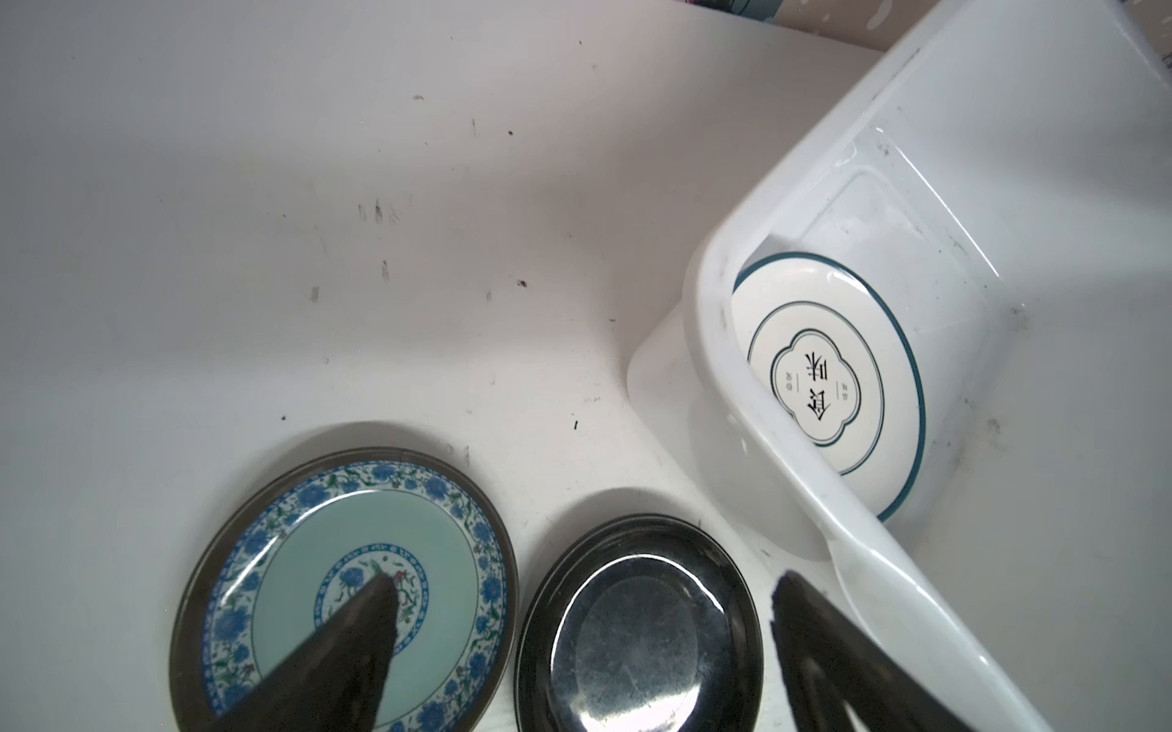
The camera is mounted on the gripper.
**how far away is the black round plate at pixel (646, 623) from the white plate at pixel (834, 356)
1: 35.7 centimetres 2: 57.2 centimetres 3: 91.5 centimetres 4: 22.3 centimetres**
4

